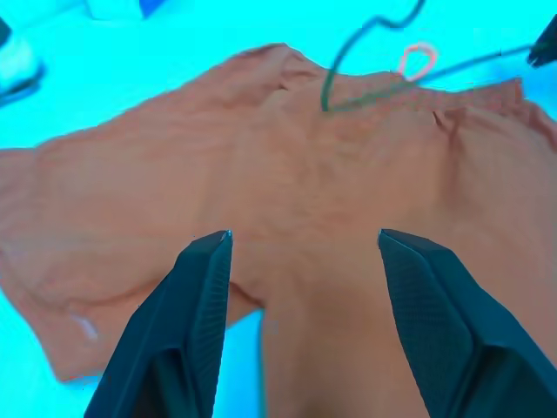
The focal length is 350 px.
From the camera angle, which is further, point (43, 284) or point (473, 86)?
point (473, 86)

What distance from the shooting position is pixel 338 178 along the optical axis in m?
0.251

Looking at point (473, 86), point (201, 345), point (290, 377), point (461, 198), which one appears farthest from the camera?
point (473, 86)

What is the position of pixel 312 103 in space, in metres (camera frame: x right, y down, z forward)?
(0.031, -0.099, 0.318)

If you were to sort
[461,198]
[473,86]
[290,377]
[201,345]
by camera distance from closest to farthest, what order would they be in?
[201,345] < [290,377] < [461,198] < [473,86]

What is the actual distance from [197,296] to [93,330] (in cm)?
15.1

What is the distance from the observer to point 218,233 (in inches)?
4.03

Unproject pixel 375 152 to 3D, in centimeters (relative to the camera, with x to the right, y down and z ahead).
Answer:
(7.4, -4.5, 26.6)

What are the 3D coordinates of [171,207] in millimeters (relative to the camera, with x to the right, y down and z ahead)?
(-78, -2, 247)

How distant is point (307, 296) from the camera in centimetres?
18.7

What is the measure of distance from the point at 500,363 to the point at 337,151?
0.225m

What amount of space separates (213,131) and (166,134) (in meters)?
0.043

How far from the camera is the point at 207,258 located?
0.080 m

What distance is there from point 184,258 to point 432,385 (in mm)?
61

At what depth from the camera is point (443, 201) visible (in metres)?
0.228

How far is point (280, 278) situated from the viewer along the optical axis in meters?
0.198

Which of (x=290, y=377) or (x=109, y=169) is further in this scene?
(x=109, y=169)

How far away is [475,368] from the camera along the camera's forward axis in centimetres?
6.1

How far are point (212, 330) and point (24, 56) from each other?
46.8 centimetres

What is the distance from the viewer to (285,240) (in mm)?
217

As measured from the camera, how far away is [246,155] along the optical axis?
278 mm

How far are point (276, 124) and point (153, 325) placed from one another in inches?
10.00

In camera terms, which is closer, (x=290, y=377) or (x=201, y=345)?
(x=201, y=345)
